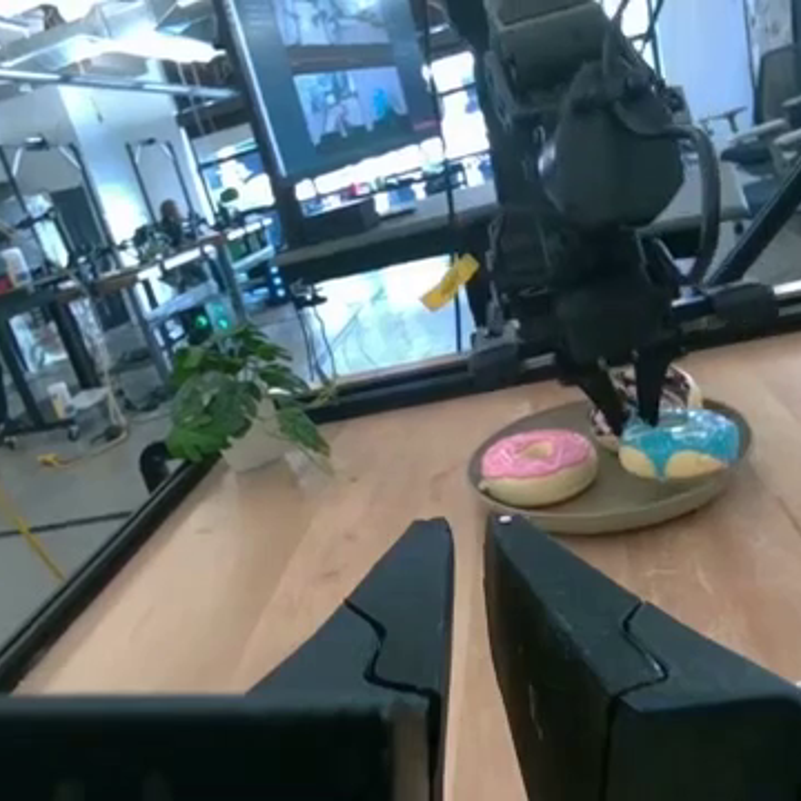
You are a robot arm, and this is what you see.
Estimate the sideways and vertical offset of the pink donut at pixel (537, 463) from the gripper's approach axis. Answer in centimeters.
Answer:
Right 8.9 centimeters and down 15.2 centimeters.
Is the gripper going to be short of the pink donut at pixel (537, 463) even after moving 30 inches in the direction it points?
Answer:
No.
